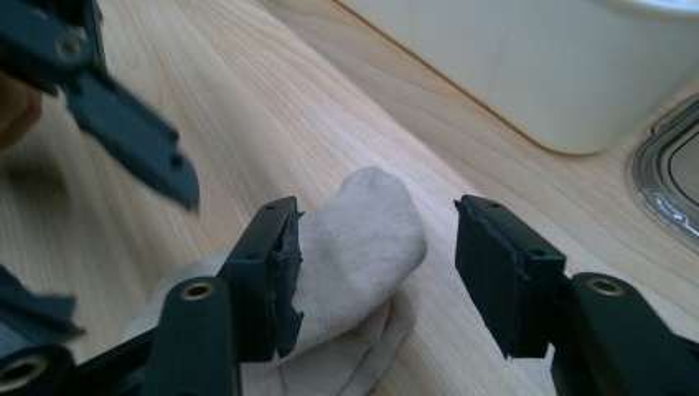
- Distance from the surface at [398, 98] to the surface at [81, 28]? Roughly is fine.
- They're about 0.14 metres apart.
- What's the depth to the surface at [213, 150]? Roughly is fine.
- Approximately 0.19 metres.
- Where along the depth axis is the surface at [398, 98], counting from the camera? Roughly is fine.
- The depth is 0.20 metres.
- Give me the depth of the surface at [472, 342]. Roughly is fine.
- Roughly 0.13 metres from the viewpoint.
